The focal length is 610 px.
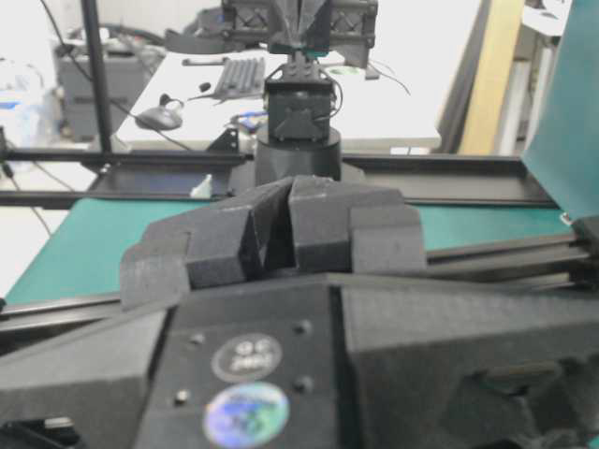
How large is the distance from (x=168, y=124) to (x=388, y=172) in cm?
40.4

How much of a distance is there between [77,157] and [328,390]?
3.059ft

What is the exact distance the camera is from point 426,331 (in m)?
0.087

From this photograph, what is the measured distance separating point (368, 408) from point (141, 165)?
878mm

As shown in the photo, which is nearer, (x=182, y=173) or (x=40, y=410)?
(x=40, y=410)

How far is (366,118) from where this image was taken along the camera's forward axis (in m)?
1.308

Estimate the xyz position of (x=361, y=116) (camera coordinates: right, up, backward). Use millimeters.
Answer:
(142, 251, -1309)

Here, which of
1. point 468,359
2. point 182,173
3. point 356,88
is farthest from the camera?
point 356,88

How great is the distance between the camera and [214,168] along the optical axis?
95.1 cm

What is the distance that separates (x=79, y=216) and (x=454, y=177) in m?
0.599

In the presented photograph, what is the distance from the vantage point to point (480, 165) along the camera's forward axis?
105.0 centimetres

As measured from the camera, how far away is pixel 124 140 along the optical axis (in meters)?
1.032

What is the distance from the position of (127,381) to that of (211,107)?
1159 millimetres

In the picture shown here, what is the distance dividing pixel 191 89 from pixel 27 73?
1735 mm

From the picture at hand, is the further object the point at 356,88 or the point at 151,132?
the point at 356,88

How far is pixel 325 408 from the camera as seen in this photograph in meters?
0.076

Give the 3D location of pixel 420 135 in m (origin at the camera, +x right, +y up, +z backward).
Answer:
(0.261, 0.204, -1.268)

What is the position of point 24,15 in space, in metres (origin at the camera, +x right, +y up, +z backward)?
(-1.172, 0.943, -2.627)

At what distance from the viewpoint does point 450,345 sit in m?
0.081

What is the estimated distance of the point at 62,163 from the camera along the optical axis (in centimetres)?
99.3

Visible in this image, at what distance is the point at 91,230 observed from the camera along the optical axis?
0.741 metres

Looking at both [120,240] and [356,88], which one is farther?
[356,88]

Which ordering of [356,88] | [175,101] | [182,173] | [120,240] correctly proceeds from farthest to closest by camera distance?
[356,88] → [175,101] → [182,173] → [120,240]
